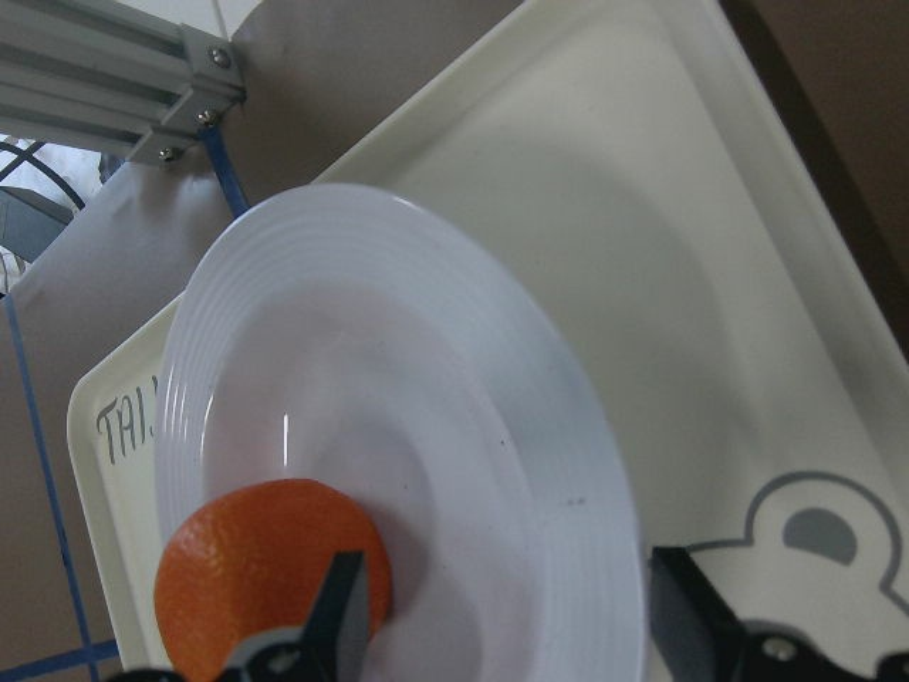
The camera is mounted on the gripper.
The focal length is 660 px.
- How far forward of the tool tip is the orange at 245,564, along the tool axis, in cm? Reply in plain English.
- The approach depth from the fingertips to the orange at 245,564 is about 3.7 centimeters.
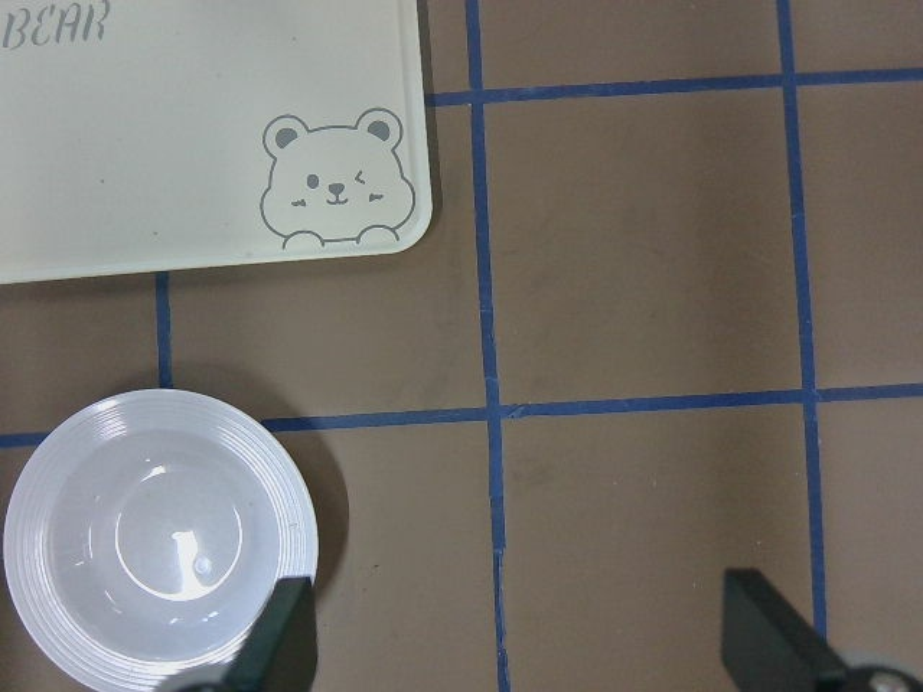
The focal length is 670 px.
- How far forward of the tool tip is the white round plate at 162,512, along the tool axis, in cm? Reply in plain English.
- The approach depth from the fingertips to the white round plate at 162,512 is about 33.2 centimeters.
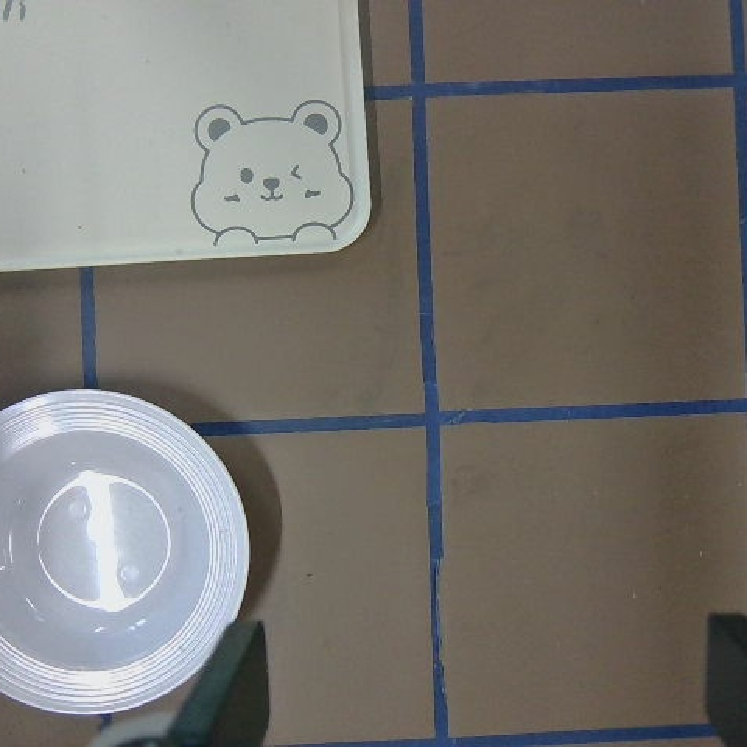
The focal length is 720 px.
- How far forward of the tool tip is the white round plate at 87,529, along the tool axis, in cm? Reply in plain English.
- The approach depth from the fingertips to the white round plate at 87,529 is about 35.2 centimeters.
